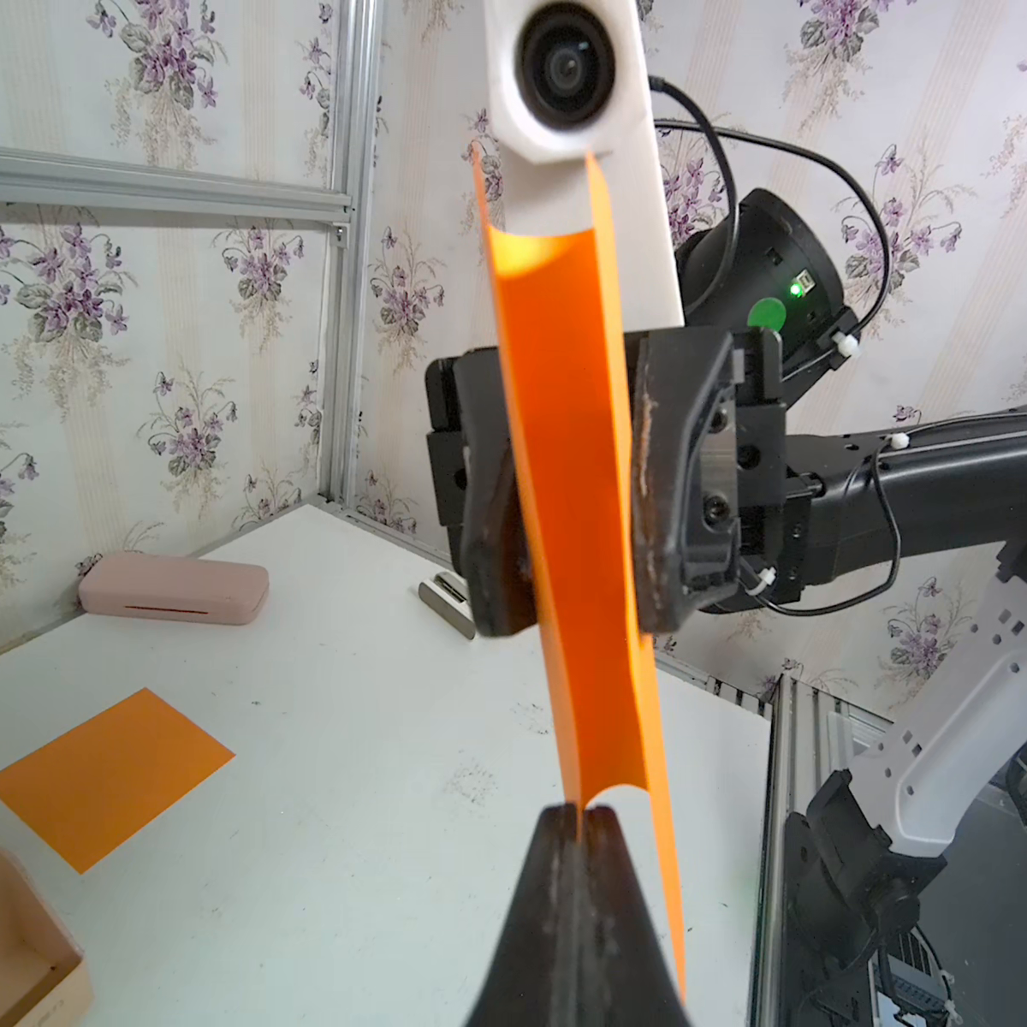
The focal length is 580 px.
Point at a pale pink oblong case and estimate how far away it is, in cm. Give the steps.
Position in the image: (173, 601)
Opposite edges: (171, 620), (176, 556)
Span in pixels = sqrt((176 - 171)**2 + (620 - 556)**2) = 64 px
True span ~ 7.1 cm
Depth = focal length * true span / span in pixels = 580 * 7.1 / 64 = 64.3 cm
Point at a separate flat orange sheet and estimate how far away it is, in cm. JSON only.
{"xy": [109, 776], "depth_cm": 46.3}
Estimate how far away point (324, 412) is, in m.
0.878
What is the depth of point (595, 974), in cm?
6.2
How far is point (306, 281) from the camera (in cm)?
76.6
